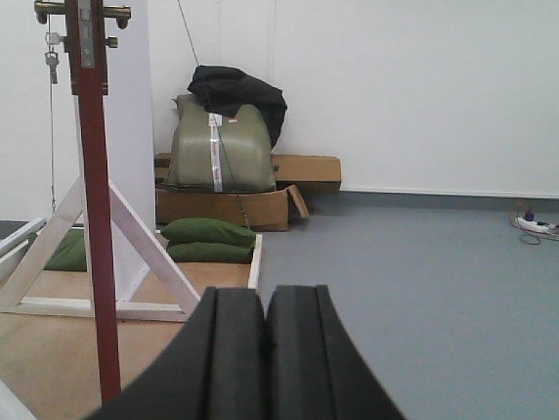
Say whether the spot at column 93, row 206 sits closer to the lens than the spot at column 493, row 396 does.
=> yes
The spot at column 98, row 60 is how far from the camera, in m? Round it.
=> 0.8 m
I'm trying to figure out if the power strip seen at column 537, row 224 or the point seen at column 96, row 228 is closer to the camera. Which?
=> the point seen at column 96, row 228
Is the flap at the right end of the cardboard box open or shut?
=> Open
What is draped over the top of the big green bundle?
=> A black cloth or garment
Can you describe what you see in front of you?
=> I see a room with a grey floor and white walls, where a narrow dark red upright panel with brass handles stands in a white frame near green sandbag-like bags and a cardboard box with a bulky green bundle.
